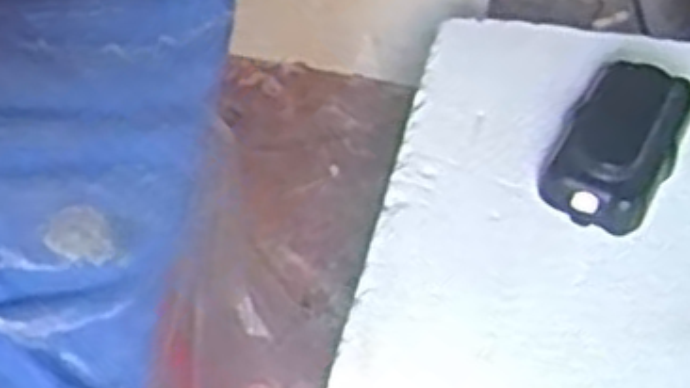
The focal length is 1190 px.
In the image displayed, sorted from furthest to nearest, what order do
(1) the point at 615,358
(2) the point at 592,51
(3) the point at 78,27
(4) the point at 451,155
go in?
(2) the point at 592,51 → (4) the point at 451,155 → (1) the point at 615,358 → (3) the point at 78,27

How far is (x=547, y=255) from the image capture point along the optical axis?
54.4 centimetres

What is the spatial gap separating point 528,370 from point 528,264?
0.06 metres

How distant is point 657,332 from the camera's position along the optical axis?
51.5 centimetres

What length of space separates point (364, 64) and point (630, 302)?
0.968ft

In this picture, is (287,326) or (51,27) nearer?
(51,27)

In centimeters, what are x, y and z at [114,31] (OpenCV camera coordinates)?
(-5.3, -3.7, 27.1)

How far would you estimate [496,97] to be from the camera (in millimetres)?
608

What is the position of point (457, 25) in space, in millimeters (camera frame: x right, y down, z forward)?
(61, -91, 652)

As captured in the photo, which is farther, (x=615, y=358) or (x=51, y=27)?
(x=615, y=358)

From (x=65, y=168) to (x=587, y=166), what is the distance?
323 mm

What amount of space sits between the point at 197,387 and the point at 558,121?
0.22 meters

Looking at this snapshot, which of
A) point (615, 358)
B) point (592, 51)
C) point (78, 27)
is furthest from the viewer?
point (592, 51)

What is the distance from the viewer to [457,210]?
0.56m

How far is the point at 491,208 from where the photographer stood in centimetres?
55.8

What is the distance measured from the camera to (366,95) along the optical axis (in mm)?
770

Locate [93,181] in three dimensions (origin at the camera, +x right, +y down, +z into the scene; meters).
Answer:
(-0.059, -0.003, 0.277)

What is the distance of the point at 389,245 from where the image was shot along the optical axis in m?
0.54

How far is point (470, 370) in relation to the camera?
0.50 meters

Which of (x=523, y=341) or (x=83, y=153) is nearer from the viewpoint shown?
(x=83, y=153)

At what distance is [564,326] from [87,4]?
30.4 centimetres

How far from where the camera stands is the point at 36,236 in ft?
0.91

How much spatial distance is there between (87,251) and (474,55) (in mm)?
388
